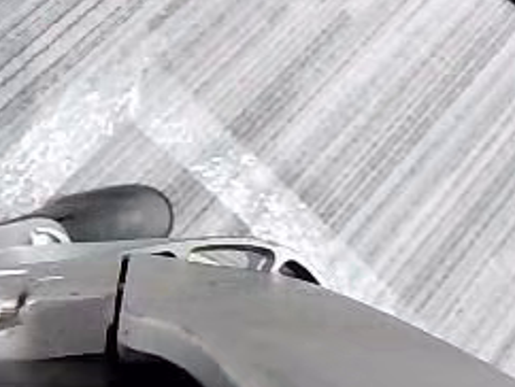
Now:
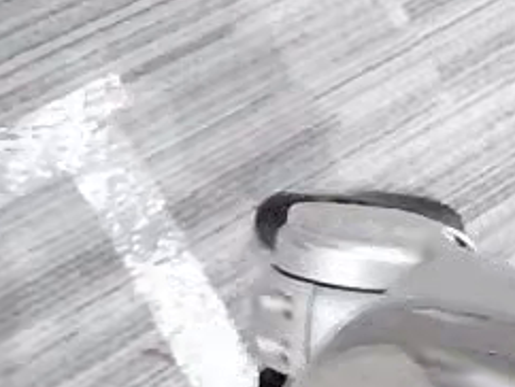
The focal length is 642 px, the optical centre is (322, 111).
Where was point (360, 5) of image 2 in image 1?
out of view
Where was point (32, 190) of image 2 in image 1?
[103, 145]
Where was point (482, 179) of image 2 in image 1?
[481, 33]
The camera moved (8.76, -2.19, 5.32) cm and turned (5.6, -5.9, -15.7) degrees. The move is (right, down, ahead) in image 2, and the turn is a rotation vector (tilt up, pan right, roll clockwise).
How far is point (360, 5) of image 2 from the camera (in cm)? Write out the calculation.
In image 1: out of view, so can't triangulate
Estimated depth ≈ 55.8 cm
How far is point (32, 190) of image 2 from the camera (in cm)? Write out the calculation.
In image 1: (103, 145)
Lens distortion: small
Corrected for the turn = (103, 145) rotated by (-5.6, 5.9, 15.7) degrees = (163, 155)
Parallax in x = 163 - 32 = 131 px
Pixels from centre = 163 - 322 = -159 px
Depth = (focal length * move right - pixels from centre * move ahead) / parallax = (642 * 8.76 - (-159) * 5.32) / 131 = (5623.92 - (-845.88)) / 131 = 6469.8 / 131 = 49.4 cm
